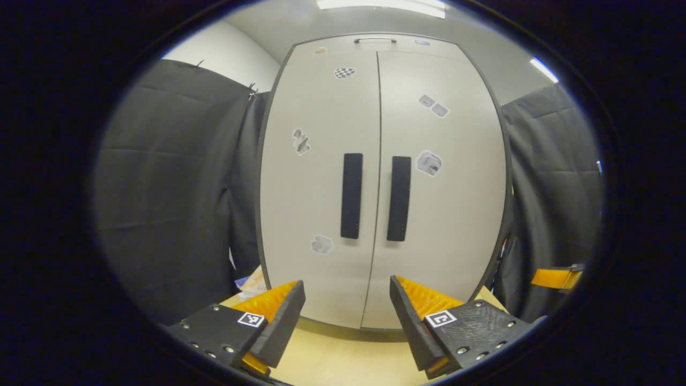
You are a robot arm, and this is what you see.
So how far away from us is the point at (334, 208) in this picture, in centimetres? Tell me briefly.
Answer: The point at (334, 208) is at a depth of 29.5 centimetres.
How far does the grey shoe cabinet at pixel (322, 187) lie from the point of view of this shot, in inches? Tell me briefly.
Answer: From the lens, the grey shoe cabinet at pixel (322, 187) is about 11.8 inches away.
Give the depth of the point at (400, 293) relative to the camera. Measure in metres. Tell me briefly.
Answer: The distance from the camera to the point at (400, 293) is 0.106 metres.
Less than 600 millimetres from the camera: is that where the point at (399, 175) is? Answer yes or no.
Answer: yes
